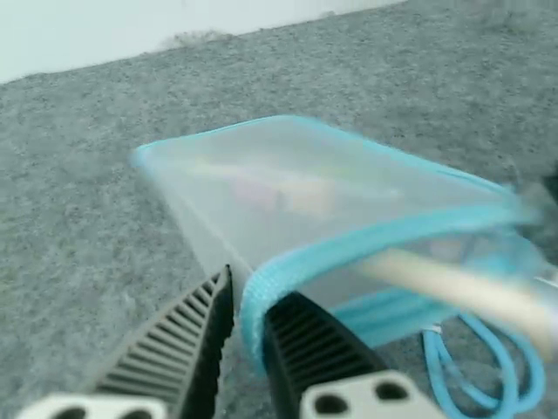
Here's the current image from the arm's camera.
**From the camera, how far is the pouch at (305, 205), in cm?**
23.2 centimetres from the camera.

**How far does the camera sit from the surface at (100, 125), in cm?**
Roughly 33.0 centimetres.

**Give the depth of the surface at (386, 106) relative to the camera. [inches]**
Estimated at 12.8 inches.

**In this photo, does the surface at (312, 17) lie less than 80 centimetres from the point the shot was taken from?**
Yes.

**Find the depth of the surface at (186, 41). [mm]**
Looks like 418 millimetres.

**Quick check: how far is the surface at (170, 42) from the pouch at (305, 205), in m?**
Approximately 0.284 metres.

